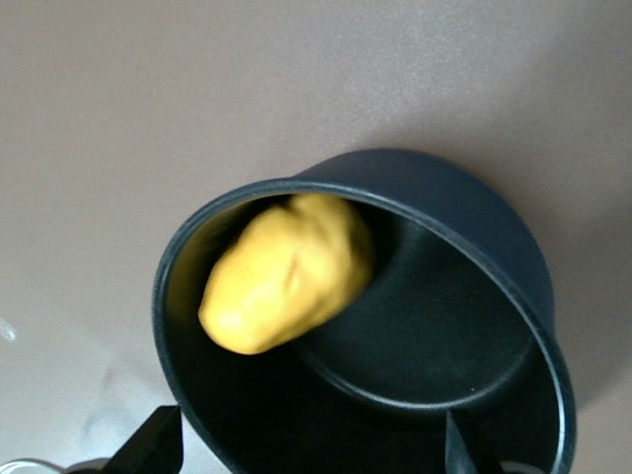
Input: which direction should the robot hand go, and how much, to face the yellow potato seen at [300, 263] straight on
Report lengths in centimetres.
Output: 0.8 cm left, then 5.4 cm up
Input: Distance the end effector must still advance to draw level with the yellow potato seen at [300, 263]? Report lengths in centimetres.
Output: roughly 2.5 cm
